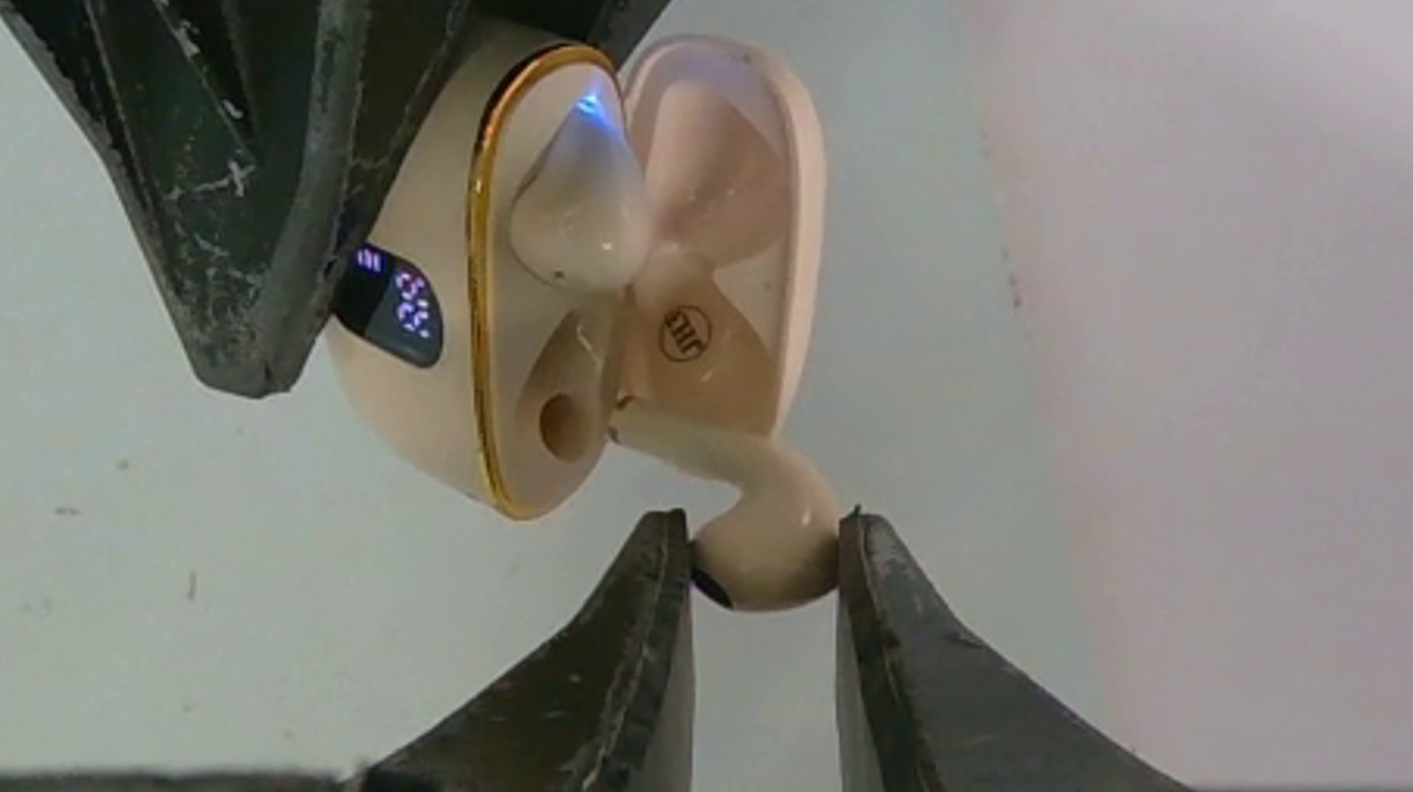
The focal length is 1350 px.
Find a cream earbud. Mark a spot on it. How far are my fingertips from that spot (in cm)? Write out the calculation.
Where the fingertips would meet: pixel (767, 537), depth ≈ 14.9 cm
Cream earbud: pixel (581, 229), depth ≈ 12.7 cm
Forward = object depth − fingertip depth = 12.7 − 14.9 = -2.2 cm
Right of the fingertips ≈ -1.7 cm
Down from the fingertips ≈ -3.2 cm
Straight-line distance = √(forward² + right² + down²) = √((-2.2)² + (-1.7)² + (-3.2)²) = 4.2 cm
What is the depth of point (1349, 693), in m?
0.670
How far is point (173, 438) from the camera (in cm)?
34.2
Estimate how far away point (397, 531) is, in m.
0.393
